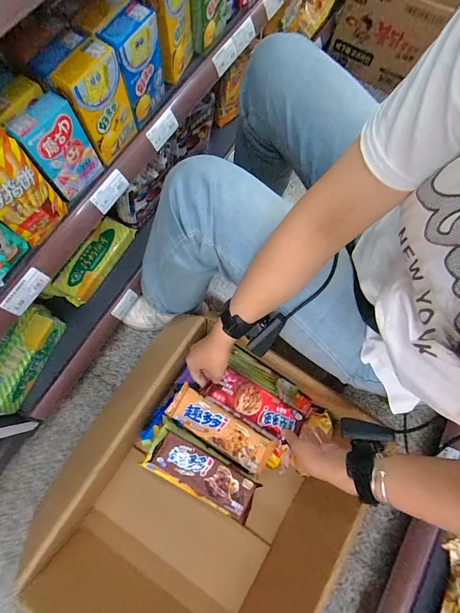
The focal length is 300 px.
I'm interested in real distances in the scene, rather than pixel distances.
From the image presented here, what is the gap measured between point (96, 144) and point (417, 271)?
1.620 feet

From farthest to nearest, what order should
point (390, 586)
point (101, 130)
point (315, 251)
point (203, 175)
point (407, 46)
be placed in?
1. point (407, 46)
2. point (390, 586)
3. point (101, 130)
4. point (203, 175)
5. point (315, 251)

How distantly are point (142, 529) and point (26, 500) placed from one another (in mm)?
298

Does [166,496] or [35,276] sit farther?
[166,496]

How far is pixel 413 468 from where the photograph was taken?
1.340 feet

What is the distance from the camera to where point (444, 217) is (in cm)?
24.8

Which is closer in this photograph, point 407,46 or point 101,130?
point 101,130

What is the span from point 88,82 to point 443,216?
453 mm

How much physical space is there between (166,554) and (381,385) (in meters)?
0.66

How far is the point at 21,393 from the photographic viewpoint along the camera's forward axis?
666mm

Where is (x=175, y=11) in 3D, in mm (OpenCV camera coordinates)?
(-94, -498, 482)

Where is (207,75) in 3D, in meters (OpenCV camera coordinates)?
(-0.051, -0.499, 0.626)

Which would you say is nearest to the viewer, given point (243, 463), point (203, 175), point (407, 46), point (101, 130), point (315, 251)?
point (315, 251)

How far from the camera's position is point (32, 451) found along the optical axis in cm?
76.5

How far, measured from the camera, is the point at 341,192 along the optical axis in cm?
31.2

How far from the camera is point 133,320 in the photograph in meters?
0.83

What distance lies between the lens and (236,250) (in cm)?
43.7

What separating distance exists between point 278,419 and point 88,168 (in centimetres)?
56.2

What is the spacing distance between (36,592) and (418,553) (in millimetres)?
771

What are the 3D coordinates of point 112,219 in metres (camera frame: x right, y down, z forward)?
(-0.306, -0.224, 0.750)

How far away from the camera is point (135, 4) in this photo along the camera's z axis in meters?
0.42

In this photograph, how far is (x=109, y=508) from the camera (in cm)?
75.6

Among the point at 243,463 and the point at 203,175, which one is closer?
the point at 203,175
